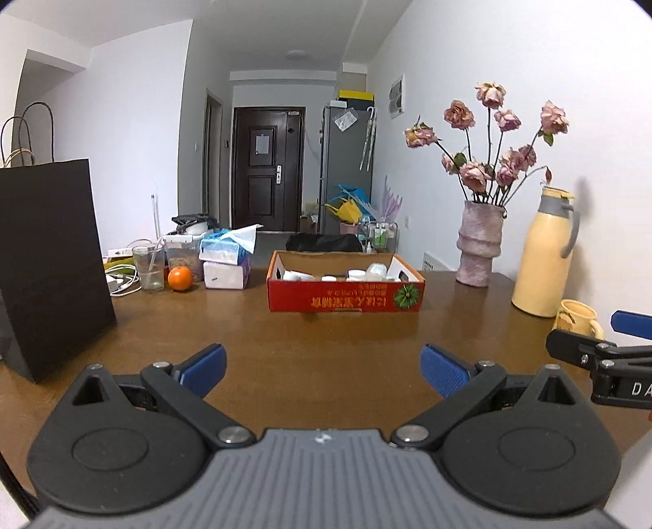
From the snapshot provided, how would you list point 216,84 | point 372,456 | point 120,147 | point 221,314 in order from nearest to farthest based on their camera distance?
point 372,456
point 221,314
point 120,147
point 216,84

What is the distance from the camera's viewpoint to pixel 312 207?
4.917 meters

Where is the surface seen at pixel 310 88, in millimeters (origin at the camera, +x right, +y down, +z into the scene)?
(-236, -3014, 4381)

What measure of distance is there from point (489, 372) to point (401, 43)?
2.882 metres

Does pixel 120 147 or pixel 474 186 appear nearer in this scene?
pixel 474 186

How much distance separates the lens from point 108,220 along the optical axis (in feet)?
8.679

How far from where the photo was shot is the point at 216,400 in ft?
1.180

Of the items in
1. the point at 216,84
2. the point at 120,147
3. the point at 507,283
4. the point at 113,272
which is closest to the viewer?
the point at 113,272

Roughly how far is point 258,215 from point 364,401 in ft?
16.173

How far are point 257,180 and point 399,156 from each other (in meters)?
3.084

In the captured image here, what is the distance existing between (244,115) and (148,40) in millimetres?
2435

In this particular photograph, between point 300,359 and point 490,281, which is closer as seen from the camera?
point 300,359

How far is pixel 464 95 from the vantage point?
1239 mm

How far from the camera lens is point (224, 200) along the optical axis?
453.8 centimetres

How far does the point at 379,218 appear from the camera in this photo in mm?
2689

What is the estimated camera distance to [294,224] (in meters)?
5.141

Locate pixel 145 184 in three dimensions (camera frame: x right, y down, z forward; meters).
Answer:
(-1.807, -0.879, 2.603)

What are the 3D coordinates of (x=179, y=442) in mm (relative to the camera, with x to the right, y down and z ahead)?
(-30, 36, 51)

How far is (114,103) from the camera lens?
2263 mm

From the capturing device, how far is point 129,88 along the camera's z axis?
7.369 ft

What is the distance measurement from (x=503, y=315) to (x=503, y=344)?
14.6 centimetres

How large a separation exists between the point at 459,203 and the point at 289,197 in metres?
3.894

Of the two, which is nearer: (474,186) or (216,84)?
(474,186)
